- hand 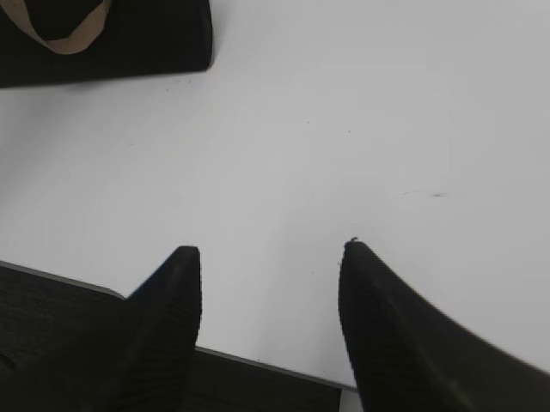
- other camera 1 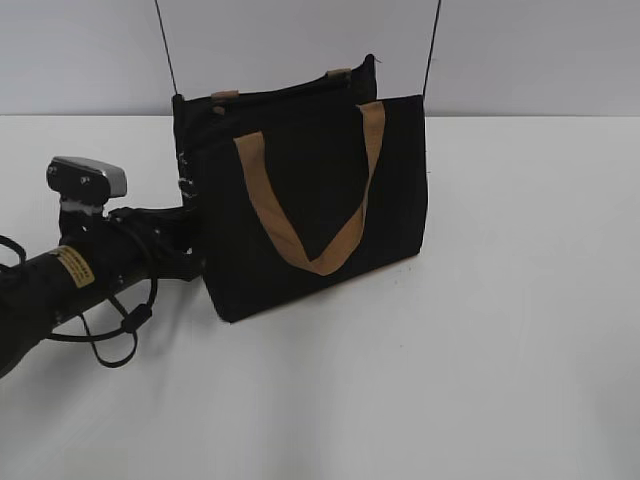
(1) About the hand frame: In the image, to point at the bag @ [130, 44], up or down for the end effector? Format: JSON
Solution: {"result": "up"}
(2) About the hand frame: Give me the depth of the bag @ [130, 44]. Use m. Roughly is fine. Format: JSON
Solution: {"result_m": 0.36}
